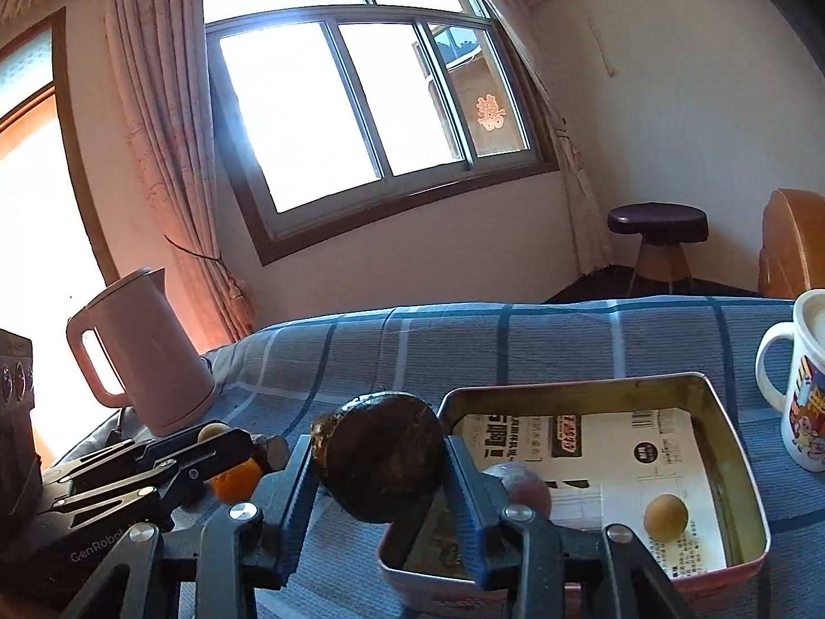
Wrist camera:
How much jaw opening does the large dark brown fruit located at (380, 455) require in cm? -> 4.1 cm.
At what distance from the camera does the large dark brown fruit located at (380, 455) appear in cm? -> 10.0 cm.
